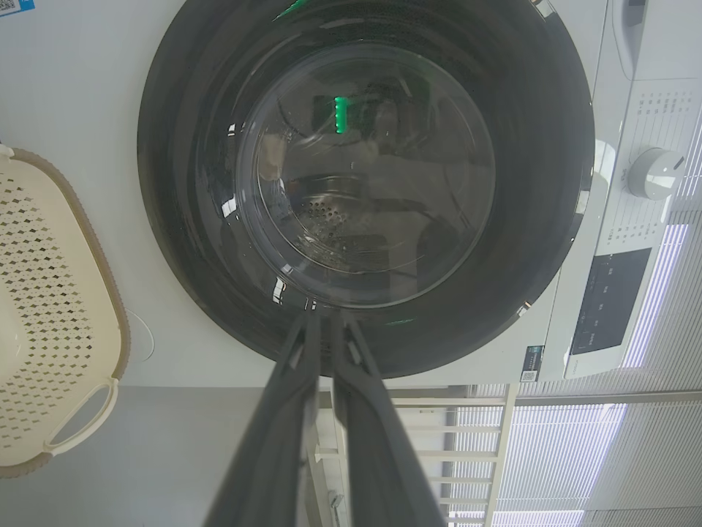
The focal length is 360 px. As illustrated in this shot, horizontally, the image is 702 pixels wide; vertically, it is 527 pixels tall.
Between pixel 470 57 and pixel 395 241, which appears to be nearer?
pixel 470 57

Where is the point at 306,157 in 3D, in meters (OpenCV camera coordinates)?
(-0.050, -0.121, 0.413)

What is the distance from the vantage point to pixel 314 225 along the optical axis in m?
0.446

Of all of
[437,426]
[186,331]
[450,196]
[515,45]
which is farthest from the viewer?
[437,426]

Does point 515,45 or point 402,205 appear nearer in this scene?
point 515,45

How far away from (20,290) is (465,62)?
0.590 meters

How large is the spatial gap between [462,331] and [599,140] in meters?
0.257

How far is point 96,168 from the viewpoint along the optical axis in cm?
41.9

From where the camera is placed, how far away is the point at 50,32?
0.362 metres

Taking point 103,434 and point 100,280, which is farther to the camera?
point 103,434

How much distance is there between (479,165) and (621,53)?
0.168 meters

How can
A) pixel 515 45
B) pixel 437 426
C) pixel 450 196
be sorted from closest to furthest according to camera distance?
pixel 515 45, pixel 450 196, pixel 437 426

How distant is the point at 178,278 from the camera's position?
0.429 meters

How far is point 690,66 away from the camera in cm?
36.3

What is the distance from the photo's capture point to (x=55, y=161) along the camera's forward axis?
0.418 metres

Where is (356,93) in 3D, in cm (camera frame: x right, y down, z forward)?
(0.7, -17.9, 38.5)

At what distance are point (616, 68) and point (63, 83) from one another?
1.927 feet

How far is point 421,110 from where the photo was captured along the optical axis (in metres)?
0.387

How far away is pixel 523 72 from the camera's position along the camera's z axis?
344 millimetres

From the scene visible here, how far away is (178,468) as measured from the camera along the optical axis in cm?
77.9

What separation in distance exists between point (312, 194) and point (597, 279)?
1.218 feet

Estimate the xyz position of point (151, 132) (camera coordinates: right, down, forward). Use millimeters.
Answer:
(-208, -137, 369)

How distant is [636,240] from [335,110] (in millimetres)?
391
